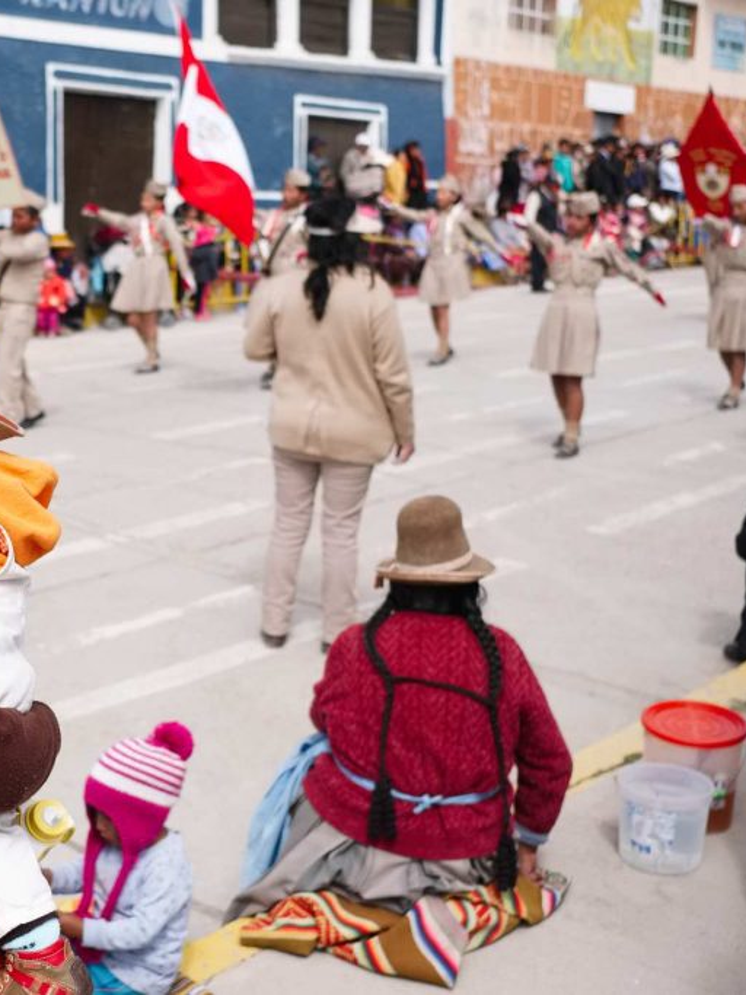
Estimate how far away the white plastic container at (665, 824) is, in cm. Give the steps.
Edges: (665, 763), (665, 875)
Real span ~ 32.8 cm
Apparent span = 875 - 763 = 112 px
Focal length ~ 1540 px
Depth = focal length * real span / apparent span = 1540 * 32.8 / 112 = 451.0 cm
